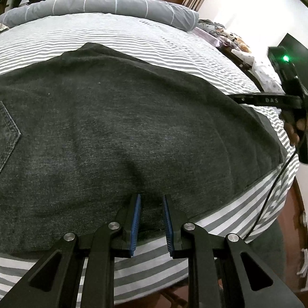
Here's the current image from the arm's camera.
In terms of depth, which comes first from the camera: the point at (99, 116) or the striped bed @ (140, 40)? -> point at (99, 116)
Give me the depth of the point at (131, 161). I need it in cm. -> 12.8
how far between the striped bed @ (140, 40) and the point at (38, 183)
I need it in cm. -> 39.1
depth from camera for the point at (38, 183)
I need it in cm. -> 8.7
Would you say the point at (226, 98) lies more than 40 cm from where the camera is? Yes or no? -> no
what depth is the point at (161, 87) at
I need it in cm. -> 19.0
